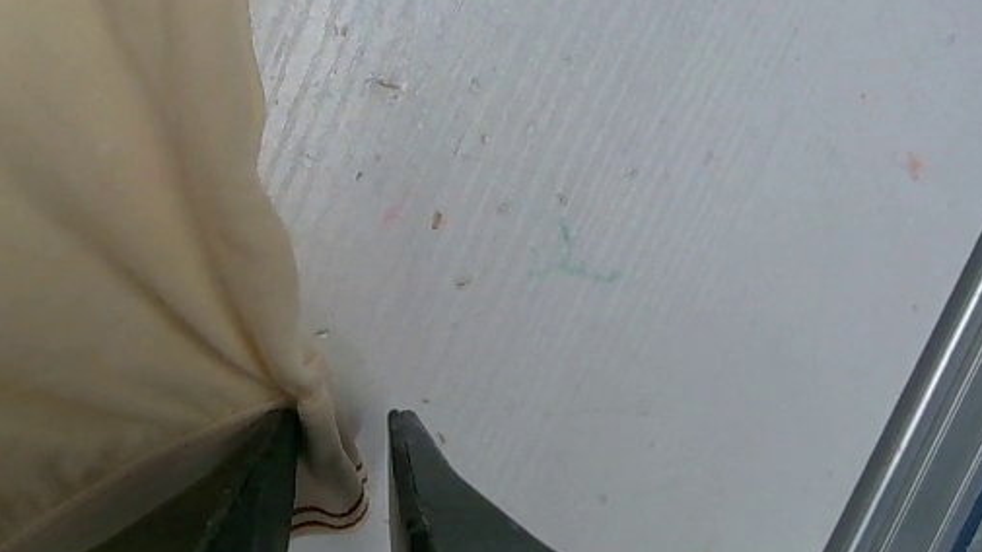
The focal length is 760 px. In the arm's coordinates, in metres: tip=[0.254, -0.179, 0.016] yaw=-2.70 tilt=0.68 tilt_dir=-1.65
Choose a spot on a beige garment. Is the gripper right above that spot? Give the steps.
Beige garment: at (24, 280)
Where the gripper would land: (334, 413)
Offset right in the image ~ -0.053 m
Offset up in the image ~ 0.034 m
Image right, in the arm's axes = (cos(yaw), sin(yaw)) = (cos(-2.70), sin(-2.70)) = (-0.904, -0.427)
Image up, in the arm's axes = (-sin(yaw), cos(yaw)) = (0.427, -0.904)
Move = offset right * image right + offset up * image up = -0.053 * (-0.904, -0.427) + 0.034 * (0.427, -0.904) = (0.062, -0.008) m
New position = tip + move = (0.254, -0.179) + (0.062, -0.008) = (0.316, -0.187) m
Length of the move = sqrt(0.062**2 + (-0.008)**2) = 0.063 m
Lined up (within 0.02 m)? 0.063 >= 0.02, so no
